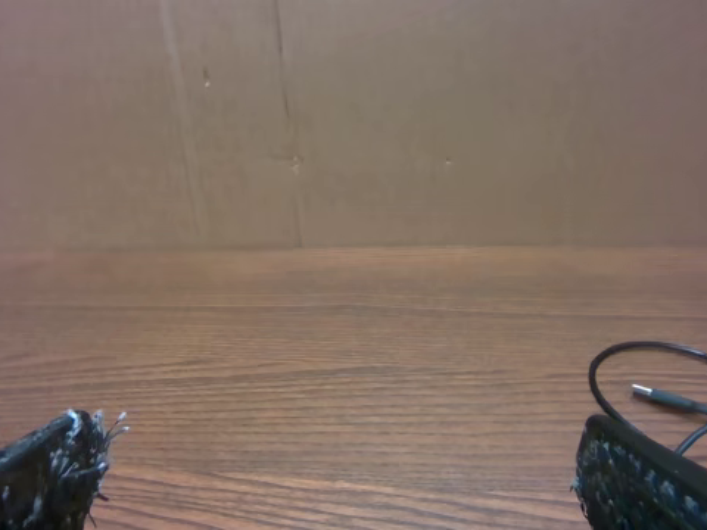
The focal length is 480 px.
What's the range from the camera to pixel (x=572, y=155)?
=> about 55.9 centimetres
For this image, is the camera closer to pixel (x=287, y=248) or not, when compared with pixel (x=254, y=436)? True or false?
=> false
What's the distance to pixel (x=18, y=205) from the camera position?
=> about 69.8 centimetres
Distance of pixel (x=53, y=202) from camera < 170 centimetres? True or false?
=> true
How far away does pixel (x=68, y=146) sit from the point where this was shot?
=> about 64.7 centimetres
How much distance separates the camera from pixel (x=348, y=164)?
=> about 60.3 centimetres
